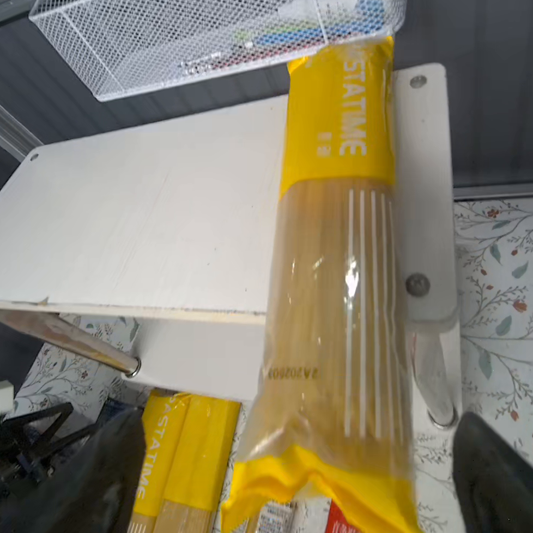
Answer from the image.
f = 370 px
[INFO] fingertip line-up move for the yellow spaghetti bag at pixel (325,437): 8 mm right / 36 mm down
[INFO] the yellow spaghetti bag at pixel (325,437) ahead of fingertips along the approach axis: 25 mm
